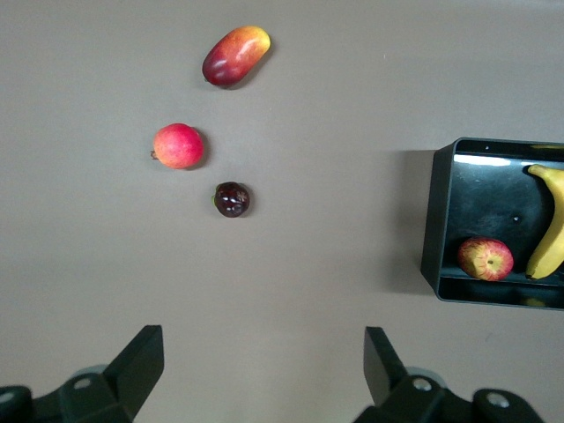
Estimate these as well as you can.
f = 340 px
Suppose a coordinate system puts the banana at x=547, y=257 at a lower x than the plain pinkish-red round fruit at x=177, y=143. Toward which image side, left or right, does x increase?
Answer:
left
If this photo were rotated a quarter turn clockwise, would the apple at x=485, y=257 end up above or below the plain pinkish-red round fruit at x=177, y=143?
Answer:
below
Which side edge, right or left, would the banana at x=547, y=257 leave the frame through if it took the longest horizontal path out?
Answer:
left
